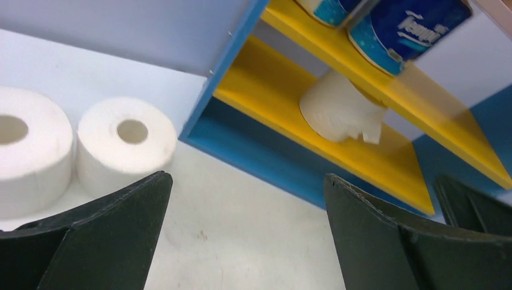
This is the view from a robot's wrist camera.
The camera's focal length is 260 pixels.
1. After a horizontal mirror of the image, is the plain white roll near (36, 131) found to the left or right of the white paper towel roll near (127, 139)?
right
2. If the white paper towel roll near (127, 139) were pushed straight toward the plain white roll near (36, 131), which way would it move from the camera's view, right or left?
left
